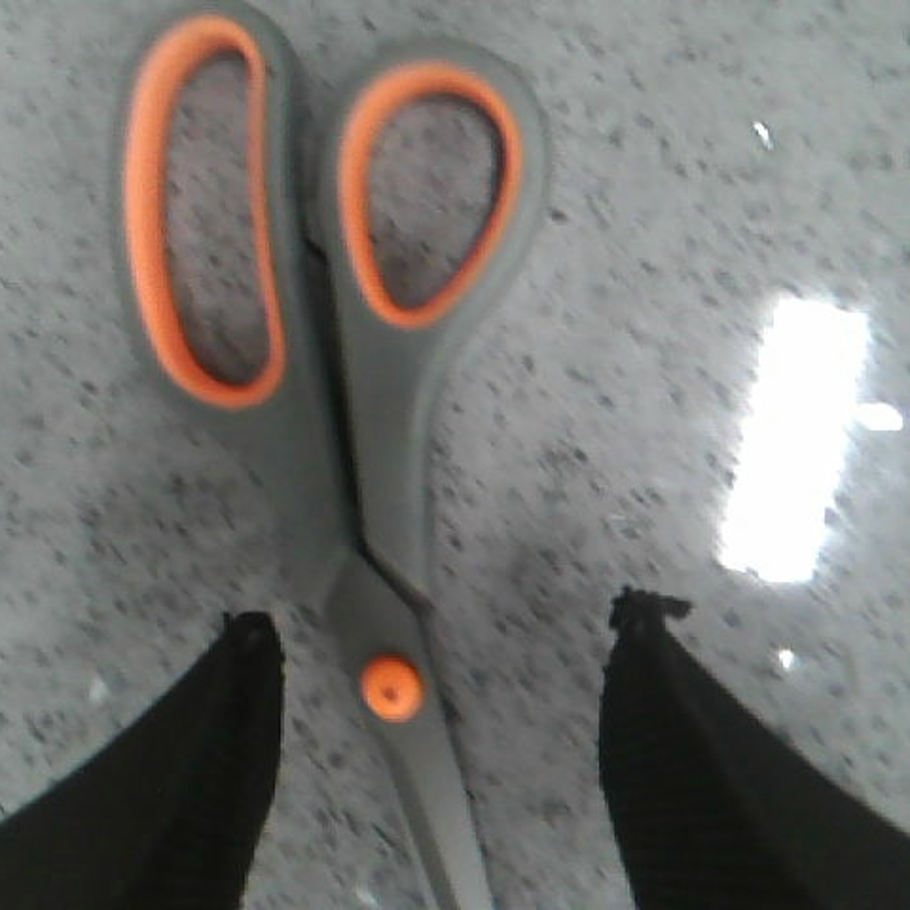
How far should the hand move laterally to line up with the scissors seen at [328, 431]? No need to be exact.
Around 2 centimeters left.
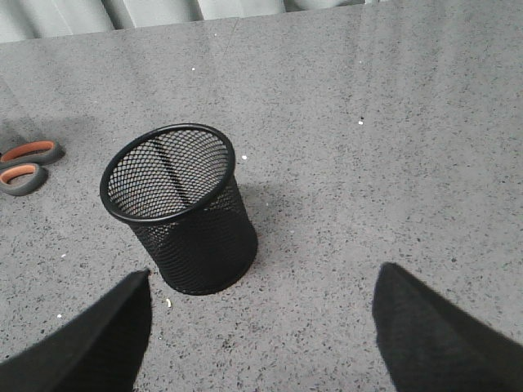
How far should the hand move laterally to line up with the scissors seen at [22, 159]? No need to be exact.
Around 26 centimeters left.
